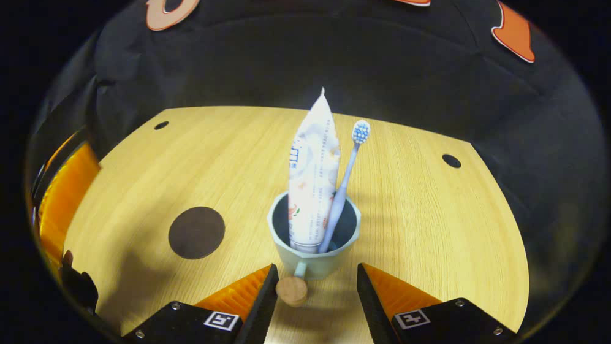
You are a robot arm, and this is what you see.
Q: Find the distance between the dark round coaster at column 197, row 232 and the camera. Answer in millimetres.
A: 222 millimetres
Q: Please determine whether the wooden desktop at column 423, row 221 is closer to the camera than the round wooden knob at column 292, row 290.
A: No
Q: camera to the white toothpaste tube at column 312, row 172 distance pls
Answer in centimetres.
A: 13.5 centimetres
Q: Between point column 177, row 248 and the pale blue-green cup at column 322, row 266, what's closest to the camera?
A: The pale blue-green cup at column 322, row 266
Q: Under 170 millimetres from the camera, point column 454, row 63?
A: No
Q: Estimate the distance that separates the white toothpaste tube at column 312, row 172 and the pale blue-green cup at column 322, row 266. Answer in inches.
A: 3.3 inches
